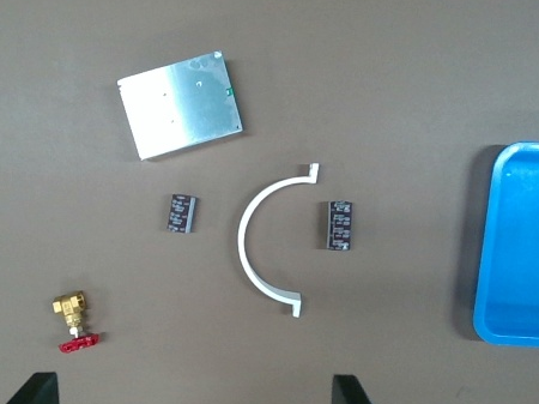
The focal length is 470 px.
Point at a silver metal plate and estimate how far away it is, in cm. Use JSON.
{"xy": [179, 104], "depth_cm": 56.0}
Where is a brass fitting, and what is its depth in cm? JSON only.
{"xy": [70, 306], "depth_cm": 60.6}
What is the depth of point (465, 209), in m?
0.614
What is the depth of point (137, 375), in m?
0.642
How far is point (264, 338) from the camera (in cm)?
63.6
